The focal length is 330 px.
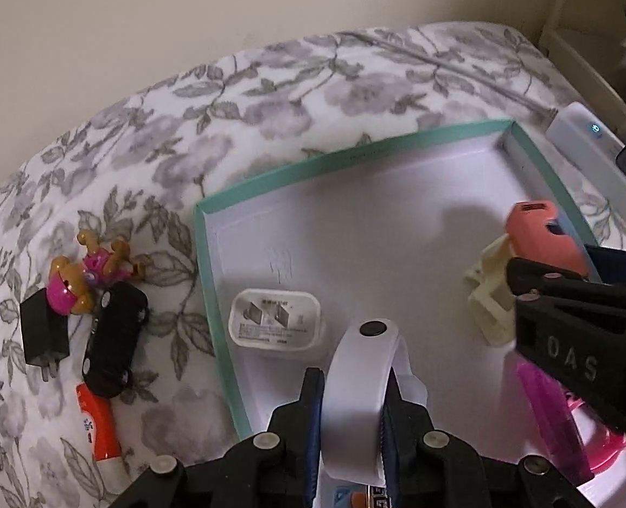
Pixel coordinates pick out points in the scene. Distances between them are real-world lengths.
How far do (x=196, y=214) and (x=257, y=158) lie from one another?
0.252ft

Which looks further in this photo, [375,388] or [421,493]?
[375,388]

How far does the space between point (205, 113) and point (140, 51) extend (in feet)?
0.486

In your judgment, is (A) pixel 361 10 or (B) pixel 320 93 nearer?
(B) pixel 320 93

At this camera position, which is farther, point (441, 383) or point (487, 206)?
point (487, 206)

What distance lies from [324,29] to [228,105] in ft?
0.541

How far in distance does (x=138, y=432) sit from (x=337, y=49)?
38.1 cm

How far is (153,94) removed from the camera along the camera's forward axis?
1.047 feet

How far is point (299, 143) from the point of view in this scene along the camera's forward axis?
0.814ft

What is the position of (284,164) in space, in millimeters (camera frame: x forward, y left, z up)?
(241, 22, 67)

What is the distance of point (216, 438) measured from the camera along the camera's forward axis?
6.57 inches

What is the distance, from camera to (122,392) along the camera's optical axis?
185 mm

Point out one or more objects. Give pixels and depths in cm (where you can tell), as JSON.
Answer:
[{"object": "teal-rimmed tray", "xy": [217, 331], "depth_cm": 16.7}, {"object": "coral toy", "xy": [536, 234], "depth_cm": 14.4}, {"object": "white band", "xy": [360, 397]}]

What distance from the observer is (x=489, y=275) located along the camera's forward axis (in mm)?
159

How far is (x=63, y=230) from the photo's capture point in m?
0.257

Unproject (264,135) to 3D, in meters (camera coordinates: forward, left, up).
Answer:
(0.257, 0.040, 0.096)

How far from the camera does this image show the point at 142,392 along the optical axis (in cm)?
18.4

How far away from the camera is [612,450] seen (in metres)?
0.109
